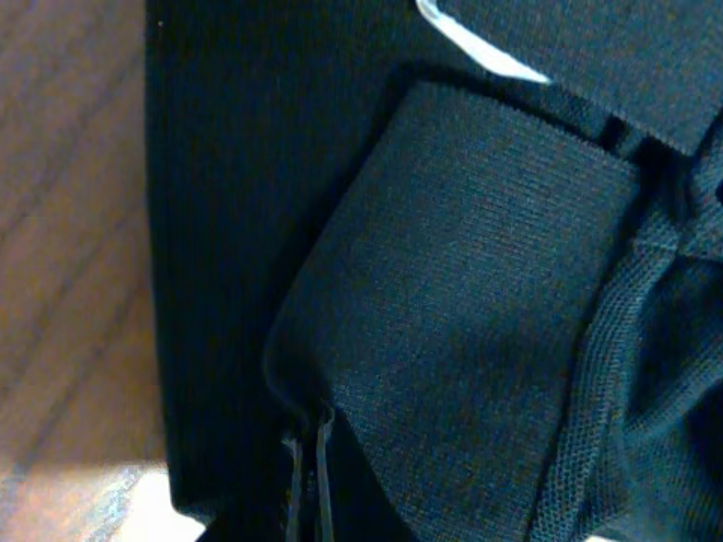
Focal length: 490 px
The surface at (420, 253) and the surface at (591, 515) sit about 3 in from each other.
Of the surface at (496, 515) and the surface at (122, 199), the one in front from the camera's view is the surface at (122, 199).
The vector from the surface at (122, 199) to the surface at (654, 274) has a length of 4 in.
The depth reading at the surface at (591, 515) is 4 in.
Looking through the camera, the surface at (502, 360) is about 4 in away.
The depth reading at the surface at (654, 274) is 4 in.
